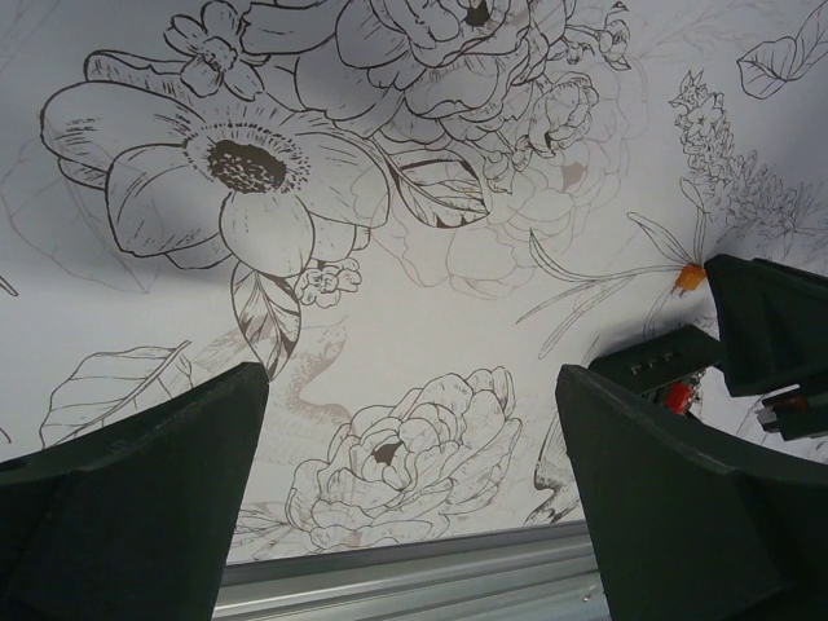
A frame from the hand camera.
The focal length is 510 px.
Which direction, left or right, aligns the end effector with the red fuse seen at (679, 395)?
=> Right
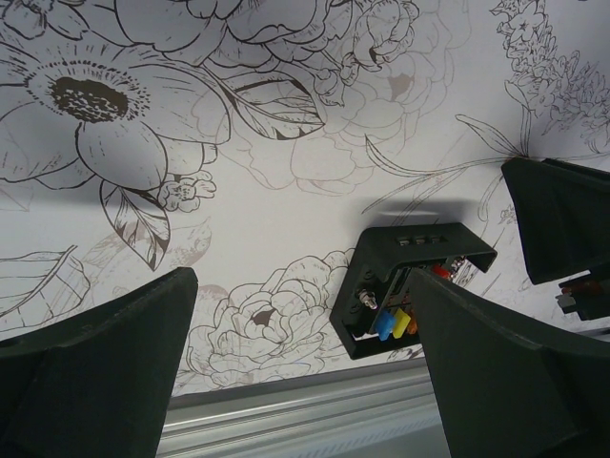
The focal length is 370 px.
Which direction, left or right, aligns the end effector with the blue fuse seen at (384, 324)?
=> Right
